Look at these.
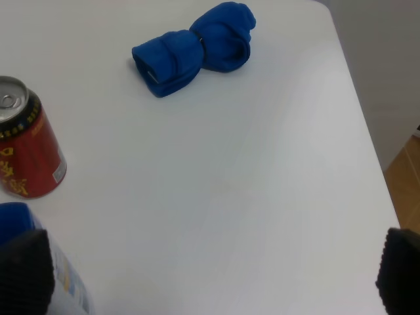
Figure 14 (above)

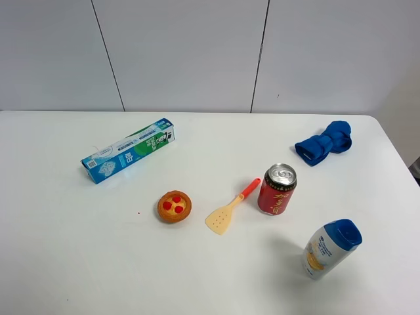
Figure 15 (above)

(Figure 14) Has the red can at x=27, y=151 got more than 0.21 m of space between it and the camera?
yes
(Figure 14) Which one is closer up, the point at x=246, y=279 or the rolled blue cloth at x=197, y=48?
It's the point at x=246, y=279.
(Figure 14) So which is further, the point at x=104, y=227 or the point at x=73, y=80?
The point at x=73, y=80 sits farther back.
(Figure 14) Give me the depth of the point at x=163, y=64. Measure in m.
0.476 m.
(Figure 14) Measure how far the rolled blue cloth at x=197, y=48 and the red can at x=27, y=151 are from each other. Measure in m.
Somewhere around 0.239 m.
